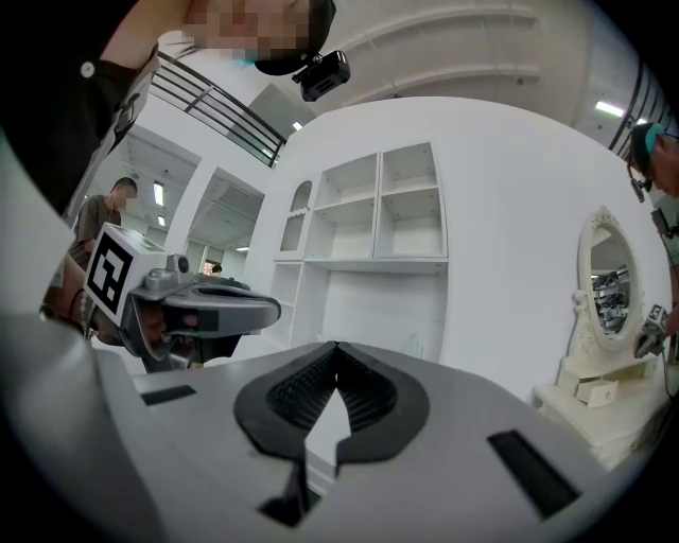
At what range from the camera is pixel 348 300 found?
959 millimetres

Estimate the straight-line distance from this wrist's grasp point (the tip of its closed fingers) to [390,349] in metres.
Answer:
0.80

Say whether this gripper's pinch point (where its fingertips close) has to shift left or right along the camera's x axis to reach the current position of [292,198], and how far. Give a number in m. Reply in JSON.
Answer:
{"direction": "left", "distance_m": 0.335}

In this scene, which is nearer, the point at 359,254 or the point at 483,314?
the point at 483,314

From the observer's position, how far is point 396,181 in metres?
0.93

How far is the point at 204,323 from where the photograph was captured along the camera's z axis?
10.0 centimetres

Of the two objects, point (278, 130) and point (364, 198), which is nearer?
point (364, 198)

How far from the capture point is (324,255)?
1.00 metres

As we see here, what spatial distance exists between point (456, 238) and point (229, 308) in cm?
88.7

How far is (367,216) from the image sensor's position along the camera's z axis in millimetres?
901

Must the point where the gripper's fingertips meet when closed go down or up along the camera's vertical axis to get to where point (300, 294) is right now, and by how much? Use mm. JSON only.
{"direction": "down", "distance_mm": 93}

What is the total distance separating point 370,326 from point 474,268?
1.963 ft

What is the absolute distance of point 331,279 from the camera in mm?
1062

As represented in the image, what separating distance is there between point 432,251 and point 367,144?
1036 millimetres

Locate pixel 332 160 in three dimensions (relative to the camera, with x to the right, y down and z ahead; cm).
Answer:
(-6.7, -98.9, 131.7)

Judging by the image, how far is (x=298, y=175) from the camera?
5.249 ft

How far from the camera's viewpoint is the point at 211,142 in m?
1.33

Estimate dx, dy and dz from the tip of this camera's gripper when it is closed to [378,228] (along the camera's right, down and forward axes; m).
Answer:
(0.173, -0.222, 0.563)

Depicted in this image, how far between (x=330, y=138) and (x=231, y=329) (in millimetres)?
1981

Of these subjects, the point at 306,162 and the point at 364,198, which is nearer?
the point at 364,198

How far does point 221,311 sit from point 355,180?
1126mm

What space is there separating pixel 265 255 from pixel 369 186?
1.21 meters

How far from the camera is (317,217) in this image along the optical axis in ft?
3.11

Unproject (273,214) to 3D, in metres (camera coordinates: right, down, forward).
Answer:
(-0.767, -0.610, 1.716)

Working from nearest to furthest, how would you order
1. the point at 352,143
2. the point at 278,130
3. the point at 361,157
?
1. the point at 361,157
2. the point at 352,143
3. the point at 278,130

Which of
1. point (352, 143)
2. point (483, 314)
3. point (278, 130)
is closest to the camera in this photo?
point (483, 314)

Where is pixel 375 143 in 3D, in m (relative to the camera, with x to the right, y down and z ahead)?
(0.281, -0.991, 1.077)
